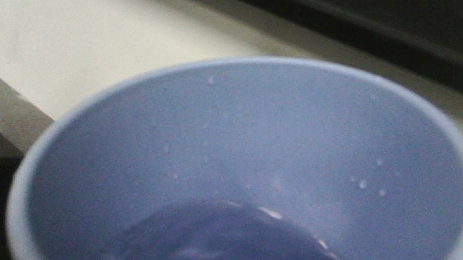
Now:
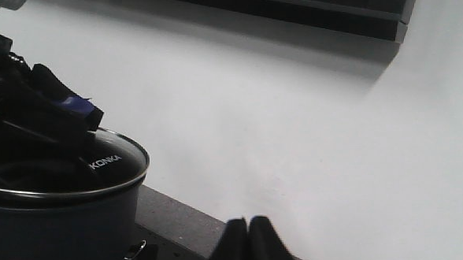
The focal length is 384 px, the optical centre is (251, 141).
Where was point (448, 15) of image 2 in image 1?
out of view
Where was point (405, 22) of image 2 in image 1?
out of view
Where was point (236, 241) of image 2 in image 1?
on the gripper
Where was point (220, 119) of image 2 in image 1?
hidden
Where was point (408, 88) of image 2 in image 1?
out of view
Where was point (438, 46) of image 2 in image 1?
out of view
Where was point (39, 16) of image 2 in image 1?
out of view
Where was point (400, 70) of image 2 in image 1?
out of view
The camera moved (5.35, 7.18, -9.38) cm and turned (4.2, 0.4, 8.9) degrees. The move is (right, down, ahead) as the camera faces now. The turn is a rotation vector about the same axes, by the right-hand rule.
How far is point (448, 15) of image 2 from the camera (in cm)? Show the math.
Match in image 1: out of view, so can't triangulate
Depth ≈ 40.0 cm
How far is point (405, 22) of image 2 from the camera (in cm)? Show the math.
Match in image 1: out of view, so can't triangulate
Depth ≈ 38.9 cm
